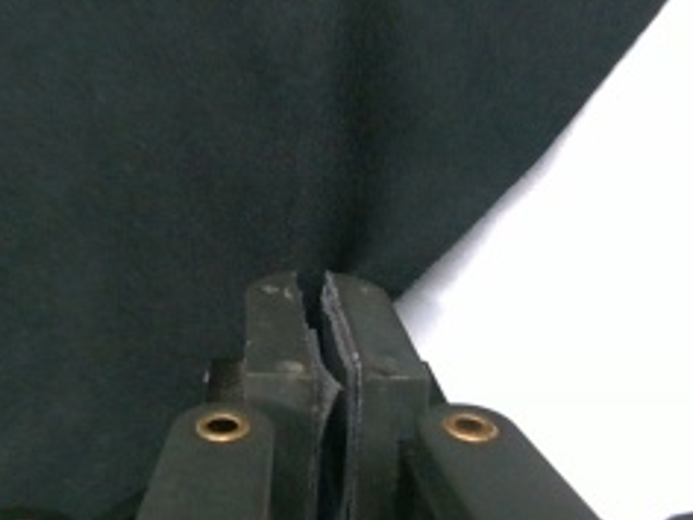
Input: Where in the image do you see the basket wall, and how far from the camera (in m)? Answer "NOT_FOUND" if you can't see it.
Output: NOT_FOUND
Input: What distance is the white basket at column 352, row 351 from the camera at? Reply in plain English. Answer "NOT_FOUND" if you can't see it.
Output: NOT_FOUND
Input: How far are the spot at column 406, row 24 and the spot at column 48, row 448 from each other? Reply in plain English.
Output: Straight line: 0.137 metres.
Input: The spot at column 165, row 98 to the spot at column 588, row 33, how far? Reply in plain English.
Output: My estimate is 0.103 metres.
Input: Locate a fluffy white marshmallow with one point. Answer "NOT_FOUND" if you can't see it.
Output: NOT_FOUND
